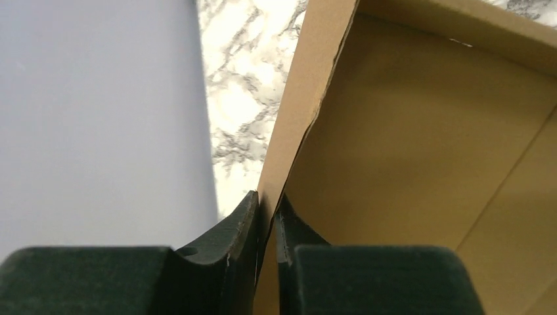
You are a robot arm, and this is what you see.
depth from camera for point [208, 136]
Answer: 57.7 cm
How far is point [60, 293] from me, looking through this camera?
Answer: 3.1 cm
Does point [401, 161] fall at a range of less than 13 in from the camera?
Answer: yes
